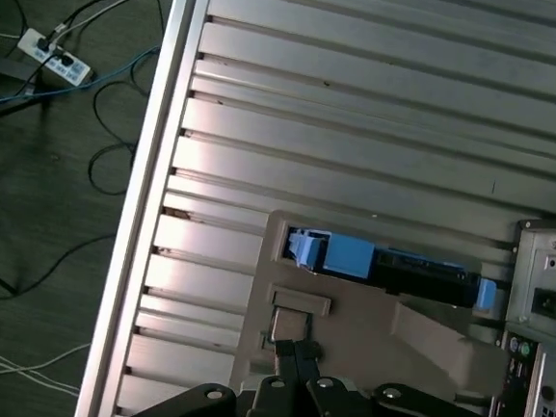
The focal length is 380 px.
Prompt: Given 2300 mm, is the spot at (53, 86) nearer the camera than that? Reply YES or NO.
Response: YES

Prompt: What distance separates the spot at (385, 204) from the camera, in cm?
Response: 38.6

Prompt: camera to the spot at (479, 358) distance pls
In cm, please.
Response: 23.5

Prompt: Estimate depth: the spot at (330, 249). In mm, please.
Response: 220

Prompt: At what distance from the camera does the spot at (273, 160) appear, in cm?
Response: 38.3

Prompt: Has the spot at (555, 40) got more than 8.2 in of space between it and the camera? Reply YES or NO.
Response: YES

